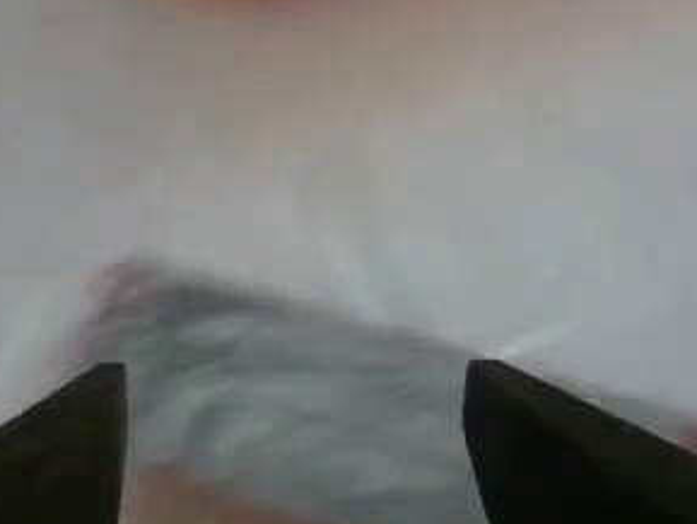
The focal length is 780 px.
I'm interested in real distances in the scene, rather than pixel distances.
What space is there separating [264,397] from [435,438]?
0.030m

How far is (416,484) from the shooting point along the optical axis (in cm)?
13.0

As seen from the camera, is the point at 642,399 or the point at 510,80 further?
the point at 510,80

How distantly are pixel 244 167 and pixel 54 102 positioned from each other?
0.052 m

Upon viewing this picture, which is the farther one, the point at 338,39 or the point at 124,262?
the point at 338,39

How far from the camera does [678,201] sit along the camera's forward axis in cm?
16.4

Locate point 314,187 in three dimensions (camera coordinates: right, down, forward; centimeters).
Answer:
(-0.8, -1.6, 16.7)

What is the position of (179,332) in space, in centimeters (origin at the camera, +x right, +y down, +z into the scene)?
(-3.2, 1.3, 14.6)

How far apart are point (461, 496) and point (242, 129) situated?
91mm

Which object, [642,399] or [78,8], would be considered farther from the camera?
[78,8]

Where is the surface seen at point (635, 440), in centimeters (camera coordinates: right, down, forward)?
(2.8, 1.8, 8.4)

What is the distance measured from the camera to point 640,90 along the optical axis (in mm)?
175

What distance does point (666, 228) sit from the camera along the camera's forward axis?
162mm

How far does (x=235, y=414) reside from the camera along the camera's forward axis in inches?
5.37

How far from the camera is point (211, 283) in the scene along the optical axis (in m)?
0.154

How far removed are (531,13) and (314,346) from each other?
0.094 meters

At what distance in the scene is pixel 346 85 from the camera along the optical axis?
0.178 m

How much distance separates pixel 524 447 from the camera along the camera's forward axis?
92 millimetres

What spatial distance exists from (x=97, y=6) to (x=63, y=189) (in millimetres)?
54

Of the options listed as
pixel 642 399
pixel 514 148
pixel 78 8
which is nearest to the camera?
pixel 642 399

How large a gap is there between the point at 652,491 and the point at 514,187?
10.0 cm

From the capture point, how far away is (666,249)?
0.524 ft

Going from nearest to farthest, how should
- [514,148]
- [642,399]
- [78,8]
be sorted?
[642,399], [514,148], [78,8]
